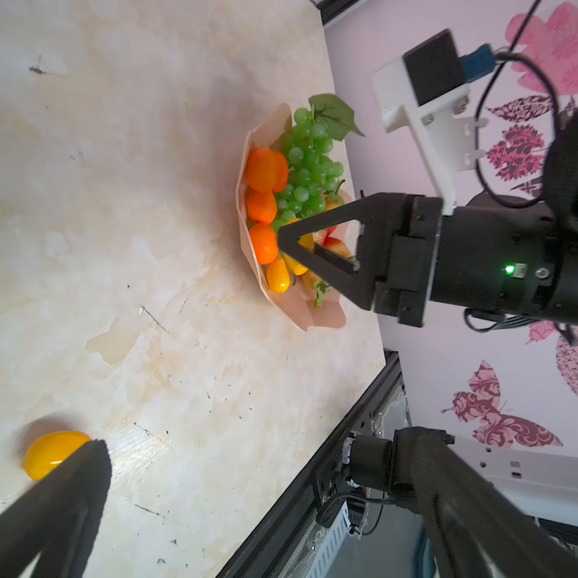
In image terms, is the fruit bowl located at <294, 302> left of the end effector? True or false?
=> false
Can you tell how far the small orange fruit located at <261, 231> is from the camera? Give it in millimeters.
=> The small orange fruit located at <261, 231> is at a depth of 352mm.
The fruit bowl — how far ahead of the fingertips along the approach axis? Give it in millimeters.
=> Projected onto the approach axis, the distance from the fingertips to the fruit bowl comes to 278mm.
So if I just push forward from here, do I pass within 50mm of the small orange fruit located at <261, 231>? True or false?
=> true
